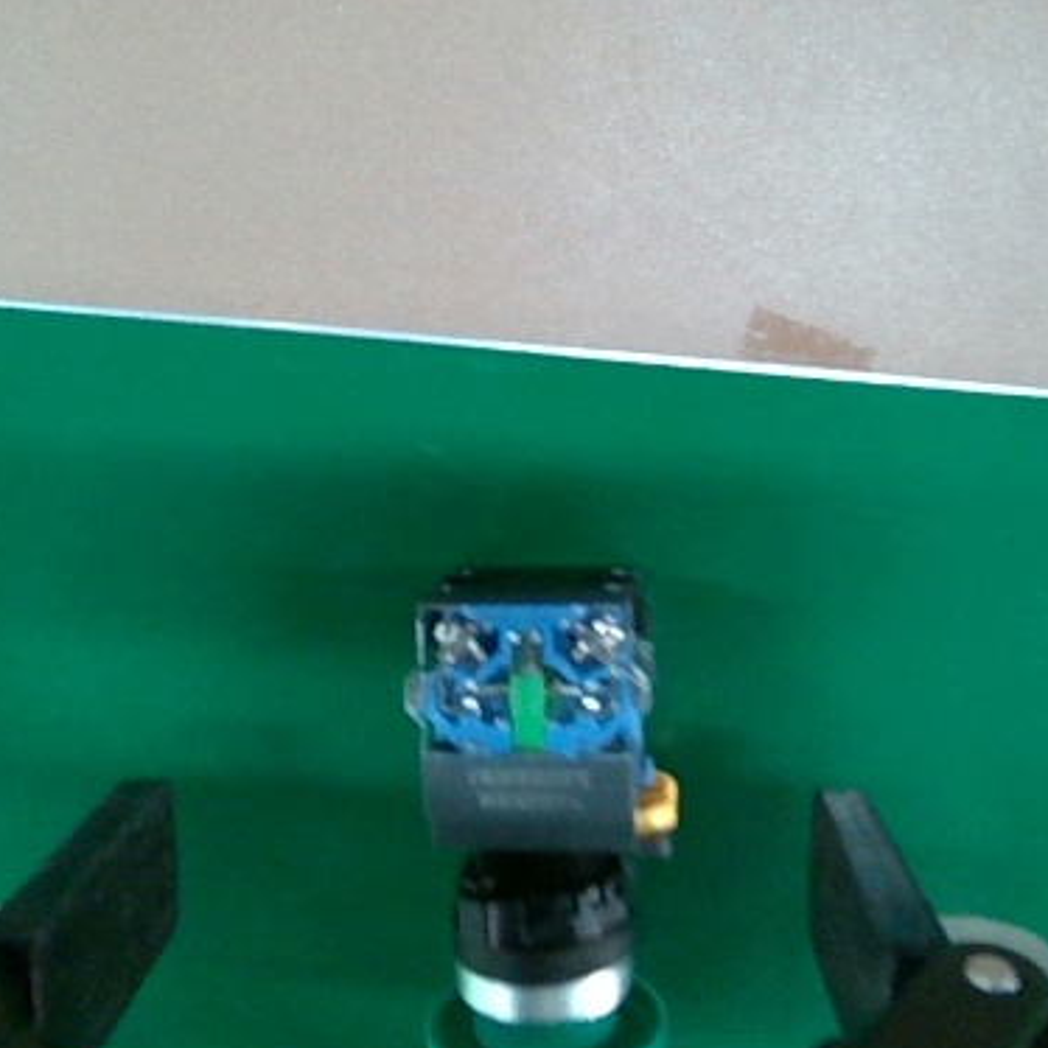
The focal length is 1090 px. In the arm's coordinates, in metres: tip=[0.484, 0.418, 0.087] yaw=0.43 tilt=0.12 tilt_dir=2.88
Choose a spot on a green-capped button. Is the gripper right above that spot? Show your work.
Green-capped button: pixel (533, 797)
Where the gripper would land: (501, 816)
Error right in the image: about 0.006 m
Error up in the image: about 0.006 m
Image right, in the arm's axes = (cos(yaw), sin(yaw)) = (cos(0.43), sin(0.43)) = (0.909, 0.417)
Image up, in the arm's axes = (-sin(yaw), cos(yaw)) = (-0.417, 0.909)
Move = error right * image right + error up * image up = 0.006 * (0.909, 0.417) + 0.006 * (-0.417, 0.909) = (0.003, 0.008) m
Target = tip + move = (0.484, 0.418) + (0.003, 0.008) = (0.487, 0.426) m
Length of the move = sqrt(0.003^2 + 0.008^2) = 0.009 m
Lined up (within 0.02 m)? 0.009 < 0.02, so yes
